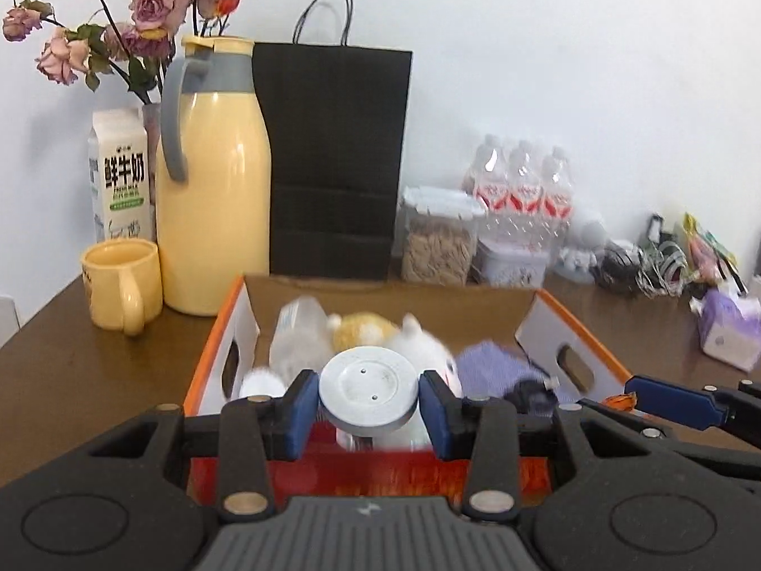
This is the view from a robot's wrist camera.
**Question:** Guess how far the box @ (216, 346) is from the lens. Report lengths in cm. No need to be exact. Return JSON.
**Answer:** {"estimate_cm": 29}

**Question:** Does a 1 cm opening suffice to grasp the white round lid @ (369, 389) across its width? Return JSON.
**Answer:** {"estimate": false}

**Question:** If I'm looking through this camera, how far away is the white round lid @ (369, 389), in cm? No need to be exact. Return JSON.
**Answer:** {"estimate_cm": 13}

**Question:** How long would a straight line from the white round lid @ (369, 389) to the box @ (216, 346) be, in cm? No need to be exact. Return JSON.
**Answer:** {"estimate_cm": 20}

